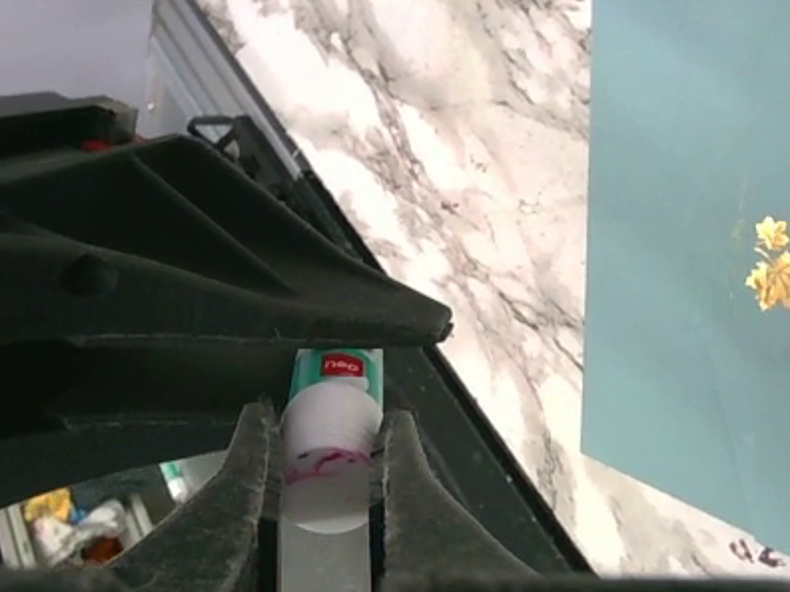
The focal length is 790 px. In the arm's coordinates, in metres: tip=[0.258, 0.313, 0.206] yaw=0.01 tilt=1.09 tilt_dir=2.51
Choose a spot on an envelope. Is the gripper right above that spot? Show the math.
Envelope: pixel (737, 26)
Going straight down, the gripper lands at: (349, 424)
Offset right in the image ≈ -0.052 m, ignoring height (the point only appears right of the landing spot because of the viewpoint)
Offset up in the image ≈ 0.078 m
Image right, in the arm's axes = (cos(yaw), sin(yaw)) = (cos(0.01), sin(0.01)) = (1.000, 0.010)
Image up, in the arm's axes = (-sin(yaw), cos(yaw)) = (-0.010, 1.000)
Move = offset right · image right + offset up · image up = -0.052 · (1.000, 0.010) + 0.078 · (-0.010, 1.000) = (-0.053, 0.077) m
Target = tip + move = (0.258, 0.313) + (-0.053, 0.077) = (0.205, 0.390) m
Distance to move = √((-0.053)² + 0.077²) = 0.093 m
Lined up (within 0.02 m)? 0.093 ≥ 0.02, so no
